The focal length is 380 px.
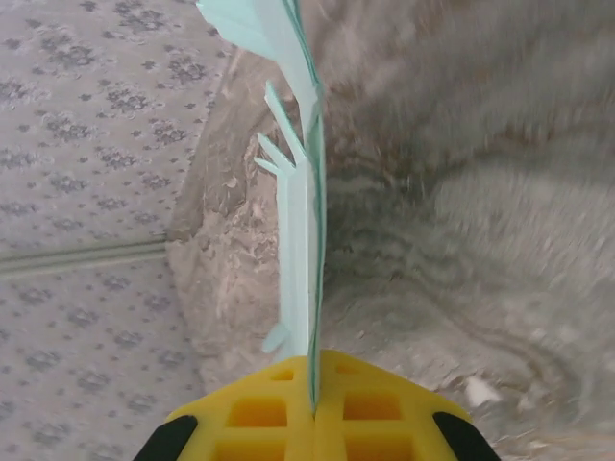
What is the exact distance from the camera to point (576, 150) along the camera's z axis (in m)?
0.18

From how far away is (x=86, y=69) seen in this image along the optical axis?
0.42 metres

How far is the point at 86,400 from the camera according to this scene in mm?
606

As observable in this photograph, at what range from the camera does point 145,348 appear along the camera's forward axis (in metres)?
0.69

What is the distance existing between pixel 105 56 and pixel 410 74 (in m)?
0.36

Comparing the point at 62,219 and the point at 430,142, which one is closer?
the point at 430,142

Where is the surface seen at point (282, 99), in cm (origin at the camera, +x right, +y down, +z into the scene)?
(-2.6, -13.0, 37.1)

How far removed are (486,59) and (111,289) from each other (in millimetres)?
731

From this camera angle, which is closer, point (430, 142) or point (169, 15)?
point (430, 142)

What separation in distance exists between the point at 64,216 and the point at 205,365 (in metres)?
0.35

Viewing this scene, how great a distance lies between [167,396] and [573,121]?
70.4 centimetres

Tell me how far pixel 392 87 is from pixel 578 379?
20.5 centimetres

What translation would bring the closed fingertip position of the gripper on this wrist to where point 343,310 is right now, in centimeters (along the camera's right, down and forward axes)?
(2.9, 3.4, 23.5)

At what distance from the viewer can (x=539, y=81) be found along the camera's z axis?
0.613ft

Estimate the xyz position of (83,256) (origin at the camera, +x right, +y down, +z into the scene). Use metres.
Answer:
(-0.433, 0.050, 0.715)

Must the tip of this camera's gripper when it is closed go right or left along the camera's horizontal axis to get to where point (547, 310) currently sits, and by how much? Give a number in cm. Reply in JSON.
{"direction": "right", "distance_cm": 12.4}

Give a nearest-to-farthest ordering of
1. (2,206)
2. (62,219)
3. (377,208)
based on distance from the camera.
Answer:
1. (377,208)
2. (2,206)
3. (62,219)

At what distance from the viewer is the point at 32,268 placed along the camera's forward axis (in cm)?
66.8

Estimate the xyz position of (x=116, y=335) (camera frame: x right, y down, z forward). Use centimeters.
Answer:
(-35.0, 19.1, 67.9)

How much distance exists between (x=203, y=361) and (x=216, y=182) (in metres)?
0.32

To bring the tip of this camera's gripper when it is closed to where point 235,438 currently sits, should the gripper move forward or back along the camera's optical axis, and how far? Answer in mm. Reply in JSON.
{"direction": "back", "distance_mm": 35}

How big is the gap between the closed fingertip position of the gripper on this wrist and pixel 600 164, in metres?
0.17

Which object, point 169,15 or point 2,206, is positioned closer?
point 169,15

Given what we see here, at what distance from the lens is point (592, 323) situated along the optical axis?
0.18 metres

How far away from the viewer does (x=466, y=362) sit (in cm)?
23.7

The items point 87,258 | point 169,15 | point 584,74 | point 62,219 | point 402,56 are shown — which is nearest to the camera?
point 584,74

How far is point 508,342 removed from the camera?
21.3 centimetres
